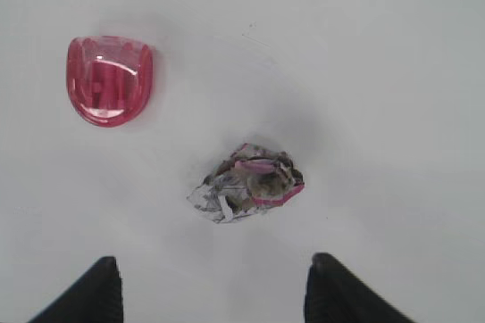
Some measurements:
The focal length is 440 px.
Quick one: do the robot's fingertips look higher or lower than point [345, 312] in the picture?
higher

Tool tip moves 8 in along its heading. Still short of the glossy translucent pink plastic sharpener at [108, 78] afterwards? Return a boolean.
false

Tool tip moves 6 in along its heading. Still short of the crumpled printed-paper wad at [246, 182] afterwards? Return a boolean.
false

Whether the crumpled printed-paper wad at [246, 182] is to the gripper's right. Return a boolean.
true

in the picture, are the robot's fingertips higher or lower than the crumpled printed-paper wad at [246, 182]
lower

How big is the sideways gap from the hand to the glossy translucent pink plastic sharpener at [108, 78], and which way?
0.044 m left

